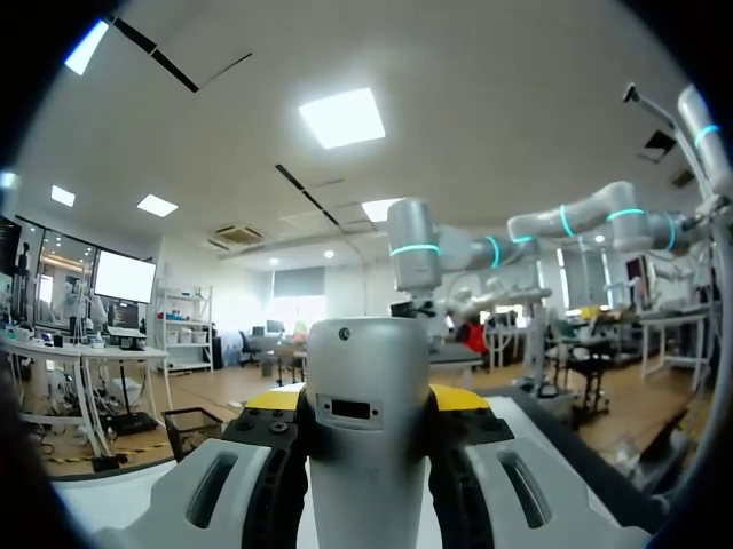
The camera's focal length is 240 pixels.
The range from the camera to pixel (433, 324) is 0.4 m.
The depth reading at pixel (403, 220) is 0.5 m.
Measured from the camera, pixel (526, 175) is 2.3 m away.
